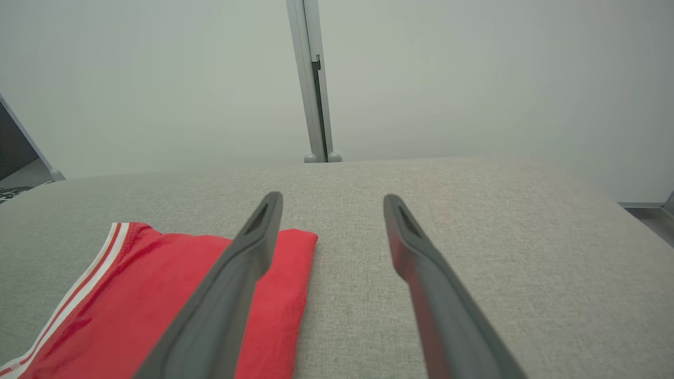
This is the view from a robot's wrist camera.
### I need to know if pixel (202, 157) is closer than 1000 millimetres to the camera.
Yes.

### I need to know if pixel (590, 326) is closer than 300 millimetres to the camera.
Yes.

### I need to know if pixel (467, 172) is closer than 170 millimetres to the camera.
No.

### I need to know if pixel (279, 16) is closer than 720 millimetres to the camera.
Yes.

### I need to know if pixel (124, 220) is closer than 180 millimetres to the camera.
No.

